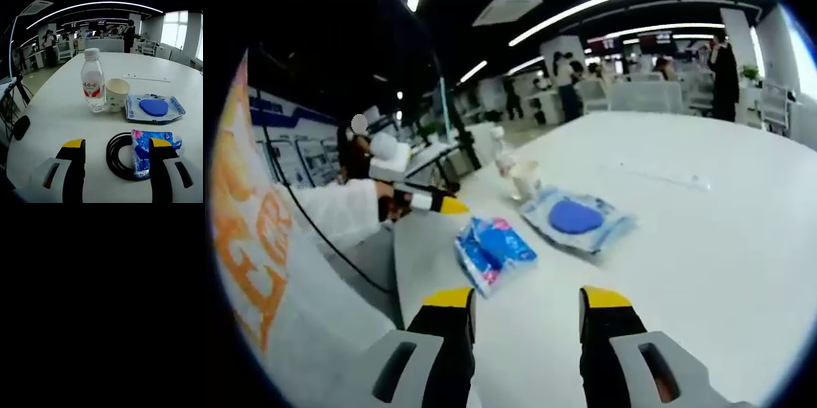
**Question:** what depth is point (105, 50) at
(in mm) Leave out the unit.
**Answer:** 931

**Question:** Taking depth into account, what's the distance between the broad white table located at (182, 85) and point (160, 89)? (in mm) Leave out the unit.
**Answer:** 227

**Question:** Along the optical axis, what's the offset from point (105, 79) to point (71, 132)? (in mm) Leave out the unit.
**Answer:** -186

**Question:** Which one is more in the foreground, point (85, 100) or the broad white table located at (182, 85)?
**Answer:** point (85, 100)

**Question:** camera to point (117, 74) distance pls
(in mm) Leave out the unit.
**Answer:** 447

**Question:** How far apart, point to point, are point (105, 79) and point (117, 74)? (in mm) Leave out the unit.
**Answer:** 83

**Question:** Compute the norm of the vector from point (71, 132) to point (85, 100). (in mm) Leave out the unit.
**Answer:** 123

